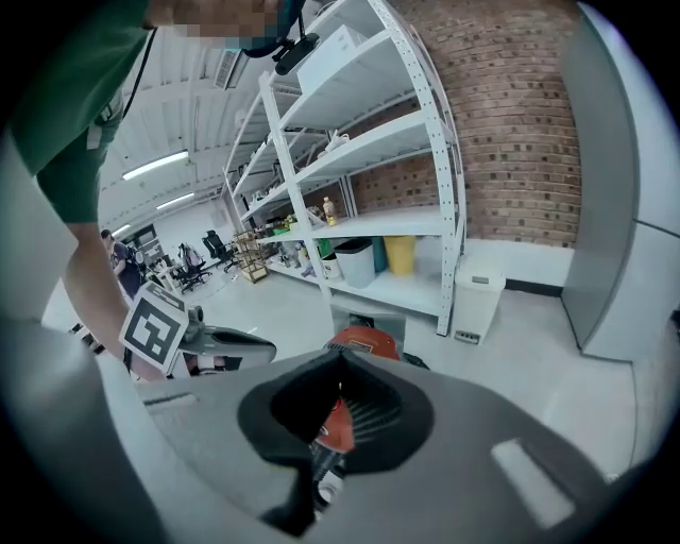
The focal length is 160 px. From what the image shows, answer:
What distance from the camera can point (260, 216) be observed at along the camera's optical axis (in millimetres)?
3064

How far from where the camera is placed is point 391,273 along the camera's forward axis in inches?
44.87

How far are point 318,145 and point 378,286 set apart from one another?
1497 mm

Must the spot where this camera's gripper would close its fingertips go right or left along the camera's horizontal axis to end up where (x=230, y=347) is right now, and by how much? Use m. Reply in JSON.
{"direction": "left", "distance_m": 0.132}

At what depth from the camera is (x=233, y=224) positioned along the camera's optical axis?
5689 millimetres

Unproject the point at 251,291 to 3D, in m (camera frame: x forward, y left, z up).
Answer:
(2.029, 1.252, -0.261)

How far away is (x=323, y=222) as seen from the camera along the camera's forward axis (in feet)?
4.104

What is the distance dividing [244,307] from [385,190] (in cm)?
190.7

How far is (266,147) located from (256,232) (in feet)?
4.085

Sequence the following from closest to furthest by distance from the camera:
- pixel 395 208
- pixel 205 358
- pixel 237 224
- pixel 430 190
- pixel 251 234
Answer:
1. pixel 205 358
2. pixel 430 190
3. pixel 395 208
4. pixel 251 234
5. pixel 237 224

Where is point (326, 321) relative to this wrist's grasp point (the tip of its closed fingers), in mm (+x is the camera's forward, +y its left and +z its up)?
(1053, 108, -309)

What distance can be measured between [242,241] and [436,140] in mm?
2679

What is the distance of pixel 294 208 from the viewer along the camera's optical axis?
1.135 metres

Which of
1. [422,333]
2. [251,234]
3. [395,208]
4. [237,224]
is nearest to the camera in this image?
[422,333]

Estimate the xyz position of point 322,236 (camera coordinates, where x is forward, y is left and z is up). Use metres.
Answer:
(1.086, 0.136, 0.252)

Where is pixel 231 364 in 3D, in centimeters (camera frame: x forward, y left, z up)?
(15.7, 13.6, -11.3)

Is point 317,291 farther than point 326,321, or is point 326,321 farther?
point 317,291

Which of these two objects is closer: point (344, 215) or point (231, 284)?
point (344, 215)

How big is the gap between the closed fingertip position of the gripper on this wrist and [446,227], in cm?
62.2

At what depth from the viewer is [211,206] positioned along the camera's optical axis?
4965mm

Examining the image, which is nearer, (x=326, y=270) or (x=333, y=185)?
(x=326, y=270)

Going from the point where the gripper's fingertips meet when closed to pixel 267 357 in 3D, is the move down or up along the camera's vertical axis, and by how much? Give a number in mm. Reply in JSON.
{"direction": "down", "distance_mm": 67}

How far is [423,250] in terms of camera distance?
1257 mm

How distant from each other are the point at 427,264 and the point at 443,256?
59.4 centimetres

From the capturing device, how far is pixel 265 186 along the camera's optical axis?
7.930 feet

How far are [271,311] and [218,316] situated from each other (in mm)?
864

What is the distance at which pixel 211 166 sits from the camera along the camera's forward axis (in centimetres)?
308.7
